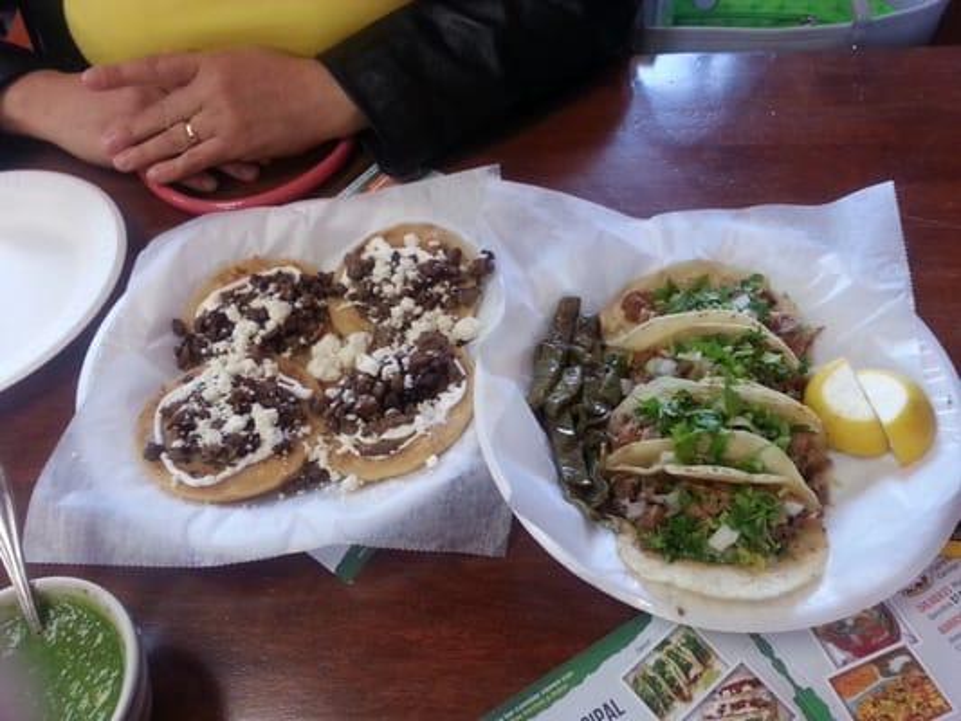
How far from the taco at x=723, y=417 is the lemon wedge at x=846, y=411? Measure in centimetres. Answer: 6.5
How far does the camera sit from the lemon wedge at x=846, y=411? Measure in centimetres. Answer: 72.1
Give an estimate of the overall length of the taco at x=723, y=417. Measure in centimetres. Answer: 11.3
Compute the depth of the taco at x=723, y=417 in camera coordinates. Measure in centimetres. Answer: 73.2
